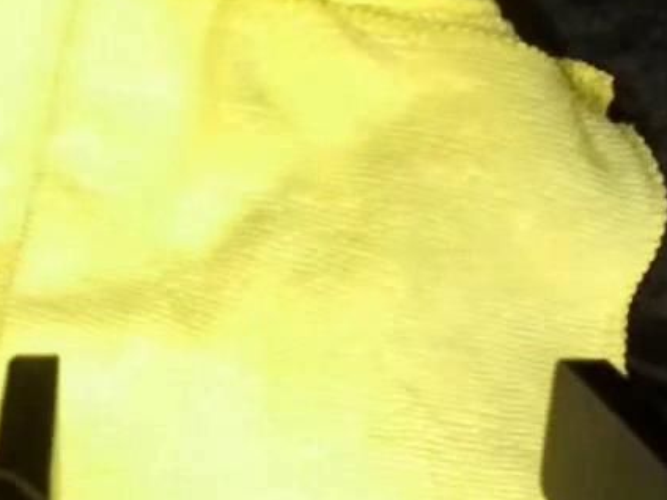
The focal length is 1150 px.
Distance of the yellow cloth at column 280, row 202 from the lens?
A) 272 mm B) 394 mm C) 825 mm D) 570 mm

A)

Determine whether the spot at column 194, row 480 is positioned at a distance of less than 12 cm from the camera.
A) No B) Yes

A)

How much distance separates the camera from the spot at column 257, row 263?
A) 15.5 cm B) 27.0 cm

B)

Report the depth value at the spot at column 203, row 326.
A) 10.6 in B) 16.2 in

A)

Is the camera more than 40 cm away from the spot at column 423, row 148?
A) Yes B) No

B)

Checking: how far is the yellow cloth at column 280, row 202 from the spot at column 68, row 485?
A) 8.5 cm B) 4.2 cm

A)

